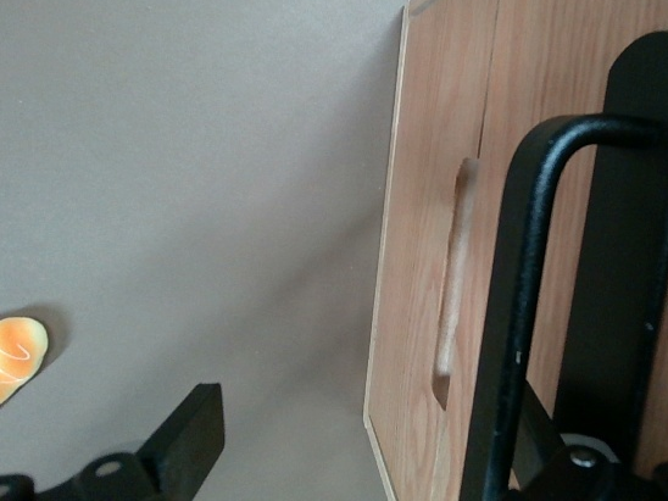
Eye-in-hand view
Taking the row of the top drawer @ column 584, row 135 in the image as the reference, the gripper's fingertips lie below it.
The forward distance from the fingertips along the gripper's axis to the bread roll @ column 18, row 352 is 12.4 cm.
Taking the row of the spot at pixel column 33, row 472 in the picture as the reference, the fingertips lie above it.
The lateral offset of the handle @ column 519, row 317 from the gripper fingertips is 3.9 cm to the right.
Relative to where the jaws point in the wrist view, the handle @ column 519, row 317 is 4.0 cm up.
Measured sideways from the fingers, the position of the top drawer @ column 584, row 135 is 5.4 cm to the right.
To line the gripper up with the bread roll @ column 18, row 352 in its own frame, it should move 22.1 cm to the left and 5.4 cm down.
